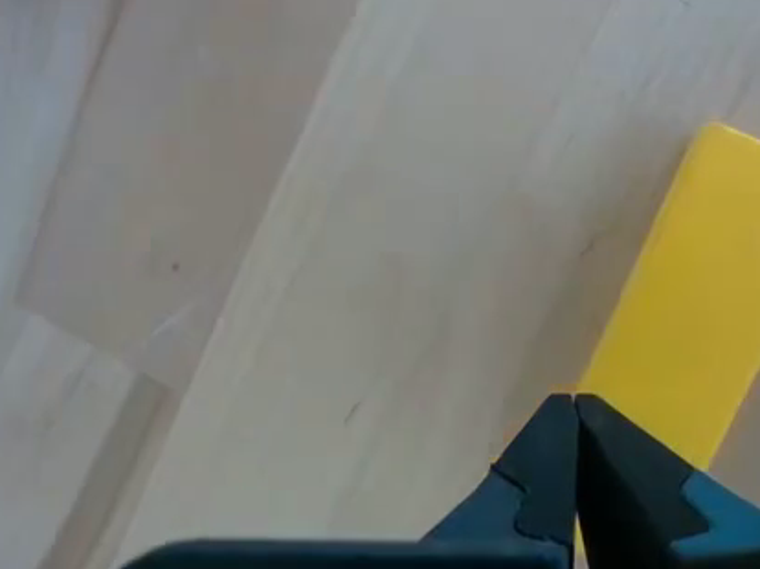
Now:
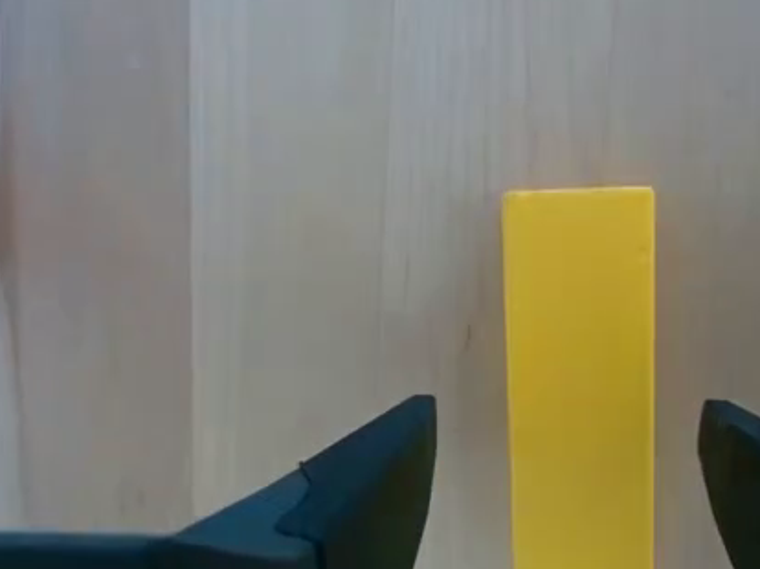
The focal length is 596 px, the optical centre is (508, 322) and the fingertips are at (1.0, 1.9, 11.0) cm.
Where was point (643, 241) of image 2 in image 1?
out of view
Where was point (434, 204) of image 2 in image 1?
[620, 106]
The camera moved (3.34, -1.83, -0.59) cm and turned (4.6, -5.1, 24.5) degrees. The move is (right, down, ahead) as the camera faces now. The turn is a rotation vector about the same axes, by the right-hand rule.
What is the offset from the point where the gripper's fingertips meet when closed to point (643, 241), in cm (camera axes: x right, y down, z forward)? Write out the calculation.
Same point in image 1: out of view, so can't triangulate
Depth ≈ 10.6 cm
Right of the camera = (x − centre x) × depth / focal length = (643 − 508) × 10.6 / 596 = 2.4 cm
Down from the camera = (y − centre y) × depth / focal length = (241 − 322) × 10.6 / 596 = -1.4 cm
From the fingertips = (right, down, depth) − fingertips = (2.4, -1.4, 10.6) − (1.0, 1.9, 11.0) = (1.4, -3.3, -0.4) cm
Between the fingers? no
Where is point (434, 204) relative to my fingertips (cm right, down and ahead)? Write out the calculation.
Same point in image 1: (620, 106)
Lens distortion: small
Without the rotation = (620, 106) rotated by (-4.6, 5.1, -24.5) degrees = (581, 118)
Shift in x = 581 − 434 = 147 px
Pixels from centre = 581 − 508 = 73 px
Depth = (focal length × move right − pixels from centre × move ahead) / shift = (596 × 3.34 − 73 × (-0.59)) / 147 = (1990.64 − (-43.07)) / 147 = 2033.71 / 147 = 13.8 cm
Right of the camera = (x − centre x) × depth / focal length = (434 − 508) × 13.8 / 596 = -1.7 cm
Down from the camera = (y − centre y) × depth / focal length = (204 − 322) × 13.8 / 596 = -2.7 cm
From the fingertips = (right, down, depth) − fingertips = (-1.7, -2.7, 13.8) − (1.0, 1.9, 11.0) = (-2.7, -4.6, 2.8) cm
Between the fingers? no
